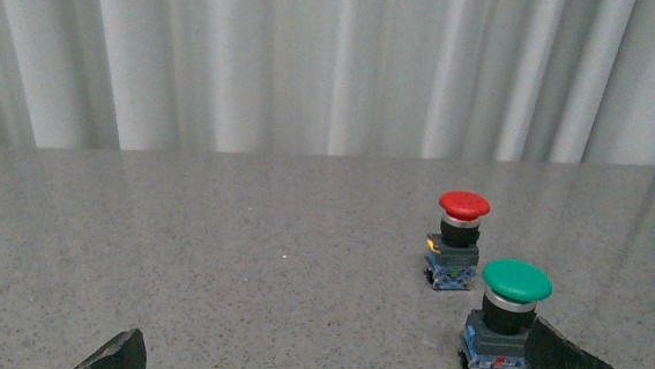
1. After applying np.flipud to the image, which would appear lower, the green button at [518, 281] or the red button at [463, 206]?
The red button.
2. If the robot was trying to centre the red button at [463, 206], did its aim overshoot to the left?
Yes.
3. If the goal is to get the red button at [463, 206] farther from the photo's vertical midline, should I tap its left or right side?
Left.
4. If the image were rotated by four quarter turns, would the green button at [518, 281] sit on the right or left?
Right.
5. With a dark bar growing down from the image's top, would the red button at [463, 206] stay uncovered longer than the green button at [518, 281]?
No.
